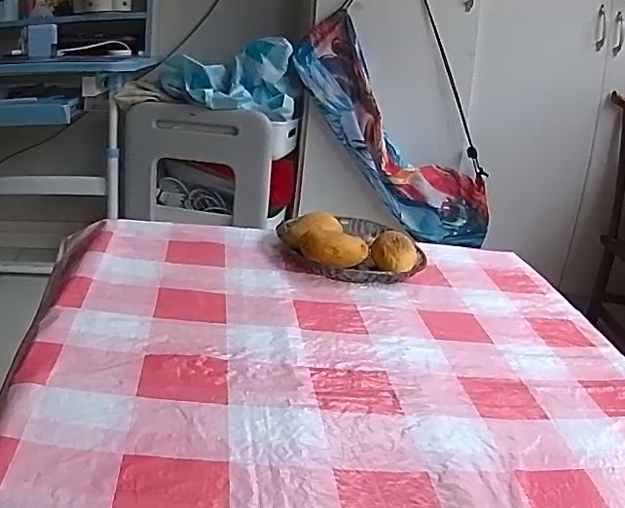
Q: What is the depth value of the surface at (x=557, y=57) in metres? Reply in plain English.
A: Around 1.40 metres.
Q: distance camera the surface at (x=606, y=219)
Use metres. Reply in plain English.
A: Close to 1.56 metres.
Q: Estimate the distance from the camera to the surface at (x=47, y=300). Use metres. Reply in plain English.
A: Estimated at 0.46 metres.
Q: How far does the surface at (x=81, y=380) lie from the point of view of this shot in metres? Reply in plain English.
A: The camera is 0.34 metres from the surface at (x=81, y=380).
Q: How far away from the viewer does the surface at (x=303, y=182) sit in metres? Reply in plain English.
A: 1.43 metres, roughly.
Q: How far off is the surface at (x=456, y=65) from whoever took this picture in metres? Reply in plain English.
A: The depth is 1.38 metres.
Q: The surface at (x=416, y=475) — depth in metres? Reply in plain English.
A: Roughly 0.31 metres.
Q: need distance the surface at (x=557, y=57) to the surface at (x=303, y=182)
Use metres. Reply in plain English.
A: Best guess: 0.75 metres.
